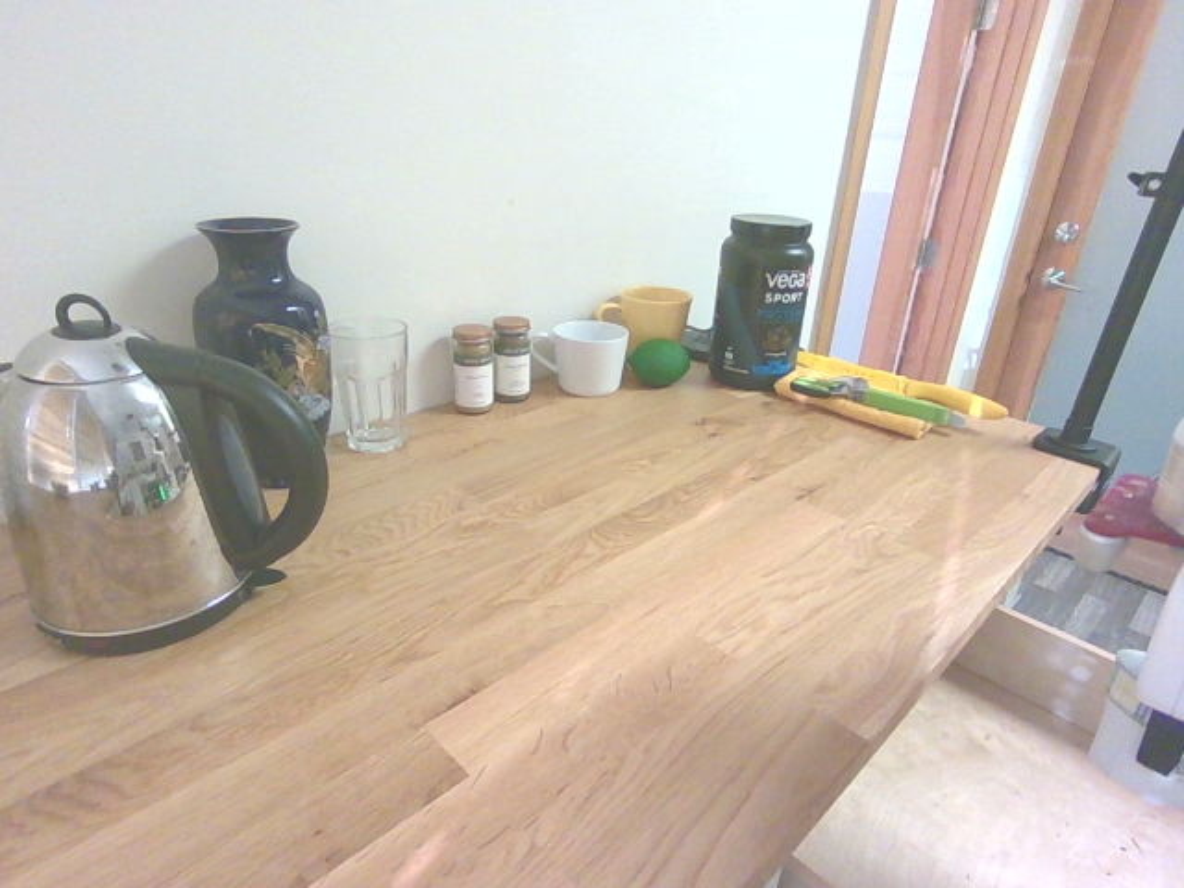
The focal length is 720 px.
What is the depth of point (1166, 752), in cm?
46.0
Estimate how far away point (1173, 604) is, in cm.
36.9
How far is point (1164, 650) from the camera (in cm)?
37.0
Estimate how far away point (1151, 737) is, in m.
0.463
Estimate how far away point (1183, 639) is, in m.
0.364
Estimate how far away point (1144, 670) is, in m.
0.378
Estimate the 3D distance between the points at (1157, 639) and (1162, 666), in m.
0.014
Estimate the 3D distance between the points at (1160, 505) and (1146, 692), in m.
0.109
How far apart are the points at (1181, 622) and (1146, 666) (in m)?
0.030
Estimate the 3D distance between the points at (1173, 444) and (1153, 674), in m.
0.132
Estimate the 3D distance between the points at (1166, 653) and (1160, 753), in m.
0.150
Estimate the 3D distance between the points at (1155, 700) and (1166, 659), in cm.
2.4
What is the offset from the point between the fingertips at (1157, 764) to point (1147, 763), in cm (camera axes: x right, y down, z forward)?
-0.9, -0.3, -0.3
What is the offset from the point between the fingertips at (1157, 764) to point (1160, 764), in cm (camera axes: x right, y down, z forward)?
-0.5, -0.4, -0.9
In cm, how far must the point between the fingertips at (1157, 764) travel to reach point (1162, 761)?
1.5
